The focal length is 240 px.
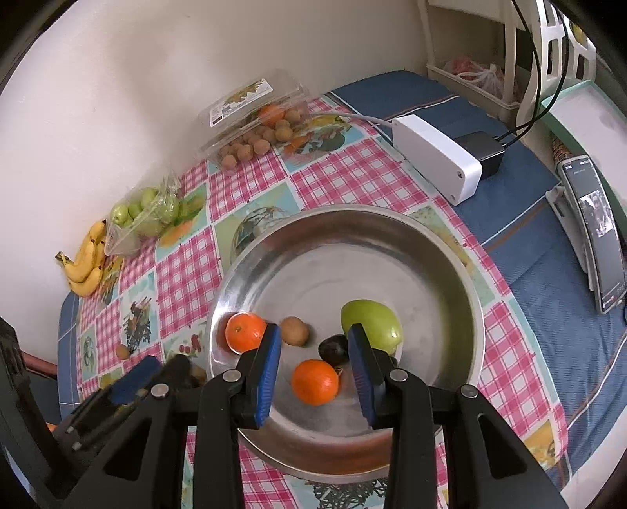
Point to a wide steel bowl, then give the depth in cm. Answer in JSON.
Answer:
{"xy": [463, 274], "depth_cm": 15.2}

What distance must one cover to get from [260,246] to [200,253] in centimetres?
12.1

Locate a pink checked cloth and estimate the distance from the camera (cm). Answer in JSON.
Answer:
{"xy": [353, 172], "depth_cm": 26.3}

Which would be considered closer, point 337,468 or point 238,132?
point 337,468

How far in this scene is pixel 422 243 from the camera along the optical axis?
0.589 feet

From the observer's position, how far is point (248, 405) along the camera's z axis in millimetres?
66

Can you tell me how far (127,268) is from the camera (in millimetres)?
355

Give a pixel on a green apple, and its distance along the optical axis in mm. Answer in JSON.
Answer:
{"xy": [372, 319], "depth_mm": 163}

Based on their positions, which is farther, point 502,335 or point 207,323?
point 207,323

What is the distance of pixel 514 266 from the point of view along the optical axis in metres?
0.17

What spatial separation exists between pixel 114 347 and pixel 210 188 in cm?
32.7

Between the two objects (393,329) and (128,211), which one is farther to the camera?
(128,211)

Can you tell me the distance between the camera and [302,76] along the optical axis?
33.4cm

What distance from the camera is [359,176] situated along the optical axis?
25.8 centimetres

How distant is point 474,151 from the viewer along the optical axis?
0.604ft

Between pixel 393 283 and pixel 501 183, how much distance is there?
0.600 ft

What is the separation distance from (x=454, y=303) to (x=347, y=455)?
0.476 ft

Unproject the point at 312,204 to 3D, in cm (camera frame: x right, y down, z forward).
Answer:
(0.1, -7.3, 26.3)

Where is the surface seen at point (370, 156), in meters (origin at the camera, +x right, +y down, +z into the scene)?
(0.071, -0.136, 0.264)

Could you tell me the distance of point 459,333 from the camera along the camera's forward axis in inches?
5.95

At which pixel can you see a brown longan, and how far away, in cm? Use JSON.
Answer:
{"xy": [295, 331], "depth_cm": 19.8}
